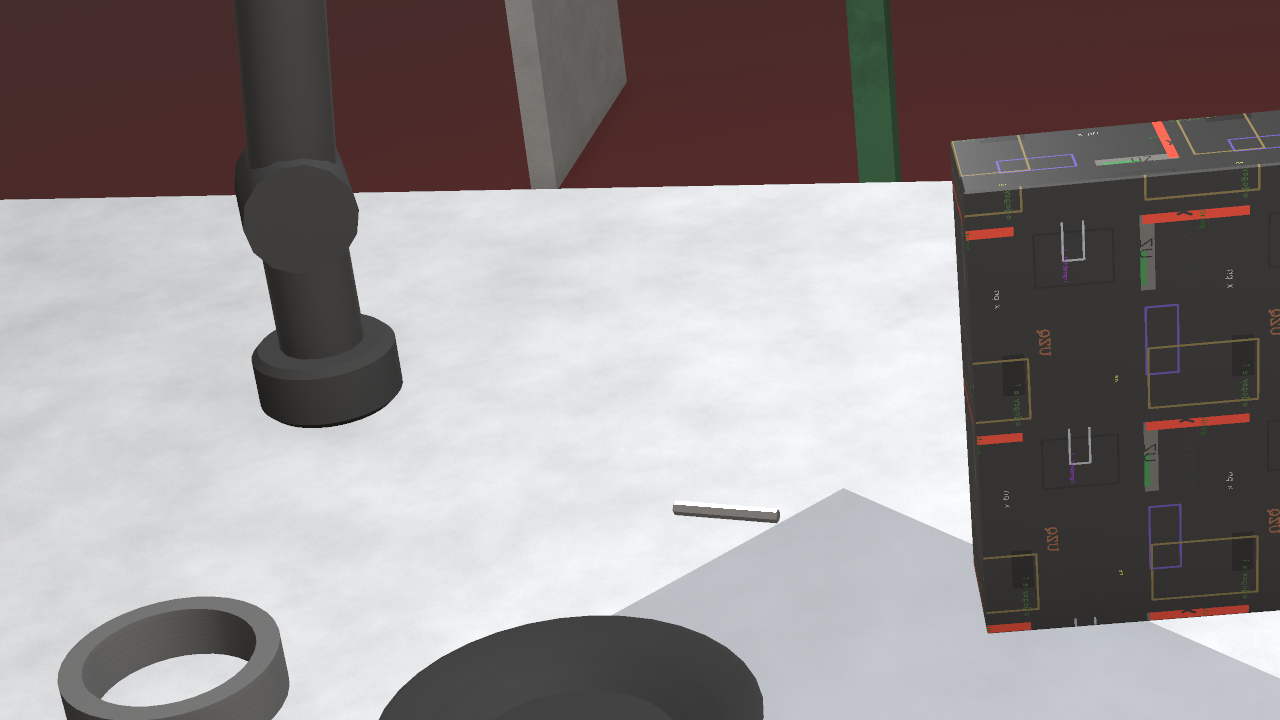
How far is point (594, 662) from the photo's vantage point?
99.8cm

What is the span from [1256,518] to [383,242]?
0.67m

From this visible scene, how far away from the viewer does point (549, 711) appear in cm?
97.9

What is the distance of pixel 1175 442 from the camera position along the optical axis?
37.74 inches

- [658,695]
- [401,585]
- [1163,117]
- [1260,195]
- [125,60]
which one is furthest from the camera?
[125,60]

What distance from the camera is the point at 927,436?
1.17 m

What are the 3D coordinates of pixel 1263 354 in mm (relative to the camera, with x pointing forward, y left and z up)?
(940, -250, 2)

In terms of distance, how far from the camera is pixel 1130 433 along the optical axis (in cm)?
95.7

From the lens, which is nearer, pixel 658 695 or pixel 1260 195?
pixel 1260 195

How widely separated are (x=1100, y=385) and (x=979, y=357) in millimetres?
51

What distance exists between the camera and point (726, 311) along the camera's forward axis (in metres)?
1.33

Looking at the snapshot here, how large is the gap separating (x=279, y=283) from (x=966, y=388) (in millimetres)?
411

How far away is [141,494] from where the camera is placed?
120.9cm

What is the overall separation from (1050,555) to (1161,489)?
54mm

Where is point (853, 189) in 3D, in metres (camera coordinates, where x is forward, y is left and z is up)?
(1.473, -0.134, 0.107)

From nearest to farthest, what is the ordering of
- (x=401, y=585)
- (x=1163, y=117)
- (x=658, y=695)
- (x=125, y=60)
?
(x=658, y=695) < (x=401, y=585) < (x=1163, y=117) < (x=125, y=60)

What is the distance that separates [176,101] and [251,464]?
3.15 m

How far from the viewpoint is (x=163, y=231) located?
1539 mm

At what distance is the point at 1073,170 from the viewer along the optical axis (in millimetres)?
920

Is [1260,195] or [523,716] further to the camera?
[523,716]

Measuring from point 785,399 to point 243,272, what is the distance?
0.41m

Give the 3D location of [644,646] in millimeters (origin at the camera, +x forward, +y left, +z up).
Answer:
(997, -2, -122)

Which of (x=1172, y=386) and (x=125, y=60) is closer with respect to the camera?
(x=1172, y=386)
